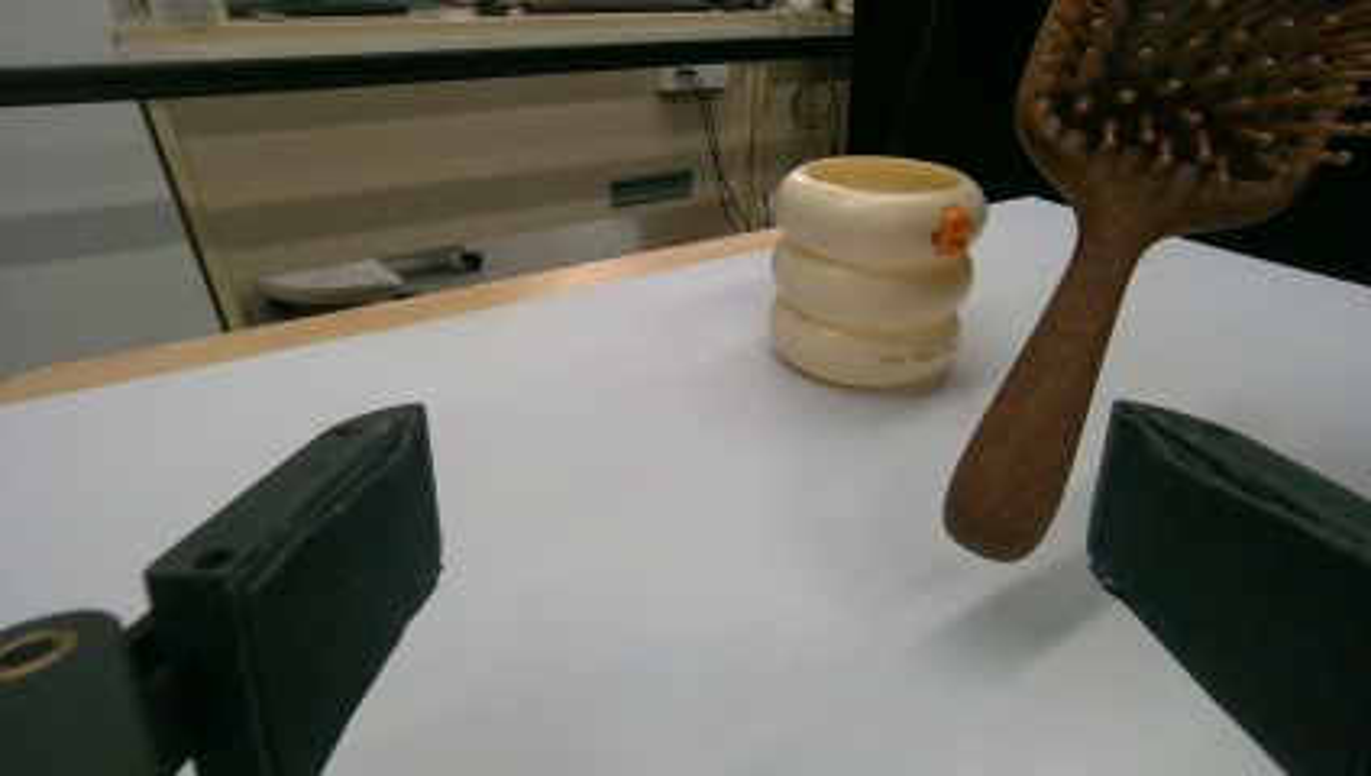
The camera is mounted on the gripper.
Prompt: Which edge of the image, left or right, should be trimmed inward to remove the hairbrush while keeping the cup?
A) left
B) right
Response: B

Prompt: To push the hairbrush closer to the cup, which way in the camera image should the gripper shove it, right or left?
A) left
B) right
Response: A

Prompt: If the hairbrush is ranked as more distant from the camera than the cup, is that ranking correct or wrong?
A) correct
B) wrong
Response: B

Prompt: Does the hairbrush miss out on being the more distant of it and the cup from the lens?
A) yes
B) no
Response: A

